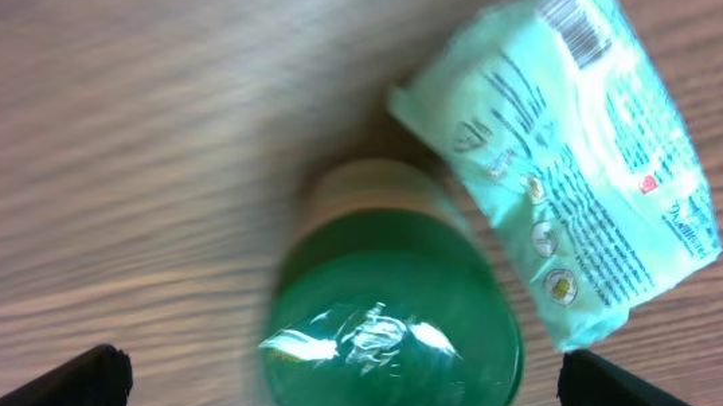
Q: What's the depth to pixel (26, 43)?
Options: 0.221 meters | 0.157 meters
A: 0.157 meters
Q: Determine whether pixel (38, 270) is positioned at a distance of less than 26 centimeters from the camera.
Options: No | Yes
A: Yes
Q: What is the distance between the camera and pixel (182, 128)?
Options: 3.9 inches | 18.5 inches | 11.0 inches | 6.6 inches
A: 6.6 inches
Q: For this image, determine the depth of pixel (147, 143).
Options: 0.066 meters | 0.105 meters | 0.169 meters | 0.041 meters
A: 0.169 meters
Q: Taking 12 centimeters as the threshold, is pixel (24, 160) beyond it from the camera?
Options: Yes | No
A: Yes
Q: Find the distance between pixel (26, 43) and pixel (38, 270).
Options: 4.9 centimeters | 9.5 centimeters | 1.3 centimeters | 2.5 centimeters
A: 9.5 centimeters
